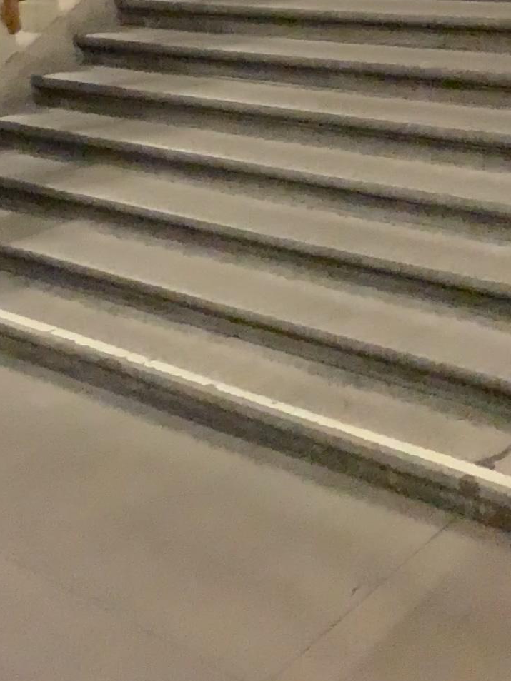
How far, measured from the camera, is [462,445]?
10.2ft

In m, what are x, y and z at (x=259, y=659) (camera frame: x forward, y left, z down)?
(2.52, -0.01, 0.69)

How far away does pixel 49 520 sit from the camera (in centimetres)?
306

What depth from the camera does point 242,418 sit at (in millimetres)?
3466

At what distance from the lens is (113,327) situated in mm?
3891

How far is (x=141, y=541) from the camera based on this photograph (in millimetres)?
2956

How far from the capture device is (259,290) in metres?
3.81

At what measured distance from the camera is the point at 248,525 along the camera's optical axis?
3.01m

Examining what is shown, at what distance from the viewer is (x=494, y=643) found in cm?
254

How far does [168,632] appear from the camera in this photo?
2.61 metres

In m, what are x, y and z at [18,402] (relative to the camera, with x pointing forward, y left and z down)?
(3.73, 0.78, 0.20)

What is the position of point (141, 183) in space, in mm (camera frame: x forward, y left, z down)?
(4380, 445, -612)

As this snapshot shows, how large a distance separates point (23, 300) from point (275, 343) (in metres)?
1.00
